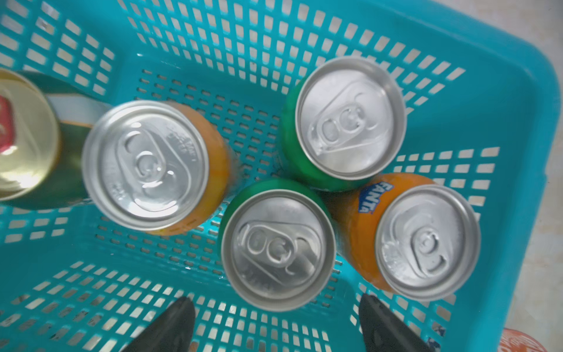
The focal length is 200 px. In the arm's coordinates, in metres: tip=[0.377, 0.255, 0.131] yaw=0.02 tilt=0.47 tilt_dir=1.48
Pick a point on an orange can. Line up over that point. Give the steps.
Orange can: pixel (409, 235)
Going straight down, the gripper lands at: (279, 298)
Error right in the picture ≈ 0.064 m
Error up in the picture ≈ 0.029 m
Picture right, in the arm's axes = (cos(yaw), sin(yaw)) = (cos(0.02), sin(0.02)) = (1.000, 0.020)
Picture up, in the arm's axes = (-sin(yaw), cos(yaw)) = (-0.020, 1.000)
Move = error right × picture right + error up × picture up = 0.064 × (1.000, 0.020) + 0.029 × (-0.020, 1.000) = (0.063, 0.030) m
Target = tip + move = (0.377, 0.255) + (0.063, 0.030) = (0.440, 0.285) m
Distance to move = √(0.063² + 0.030²) = 0.070 m
Lined up to begin with (within 0.02 m)? 0.070 ≥ 0.02, so no
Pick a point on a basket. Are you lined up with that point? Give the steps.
Basket: pixel (91, 277)
Going straight down, the gripper lands at: (279, 298)
Error right in the picture ≈ -0.164 m
Error up in the picture ≈ -0.025 m (measured in the arm's xy plane; from this camera angle, the point appears above the landing spot)
Picture right, in the arm's axes = (cos(yaw), sin(yaw)) = (cos(0.02), sin(0.02)) = (1.000, 0.020)
Picture up, in the arm's axes = (-sin(yaw), cos(yaw)) = (-0.020, 1.000)
Move = error right × picture right + error up × picture up = -0.164 × (1.000, 0.020) + (-0.025) × (-0.020, 1.000) = (-0.164, -0.028) m
Target = tip + move = (0.377, 0.255) + (-0.164, -0.028) = (0.213, 0.227) m
Distance to move = √((-0.164)² + (-0.028)²) = 0.166 m
Lined up (within 0.02 m)? 0.166 ≥ 0.02, so no
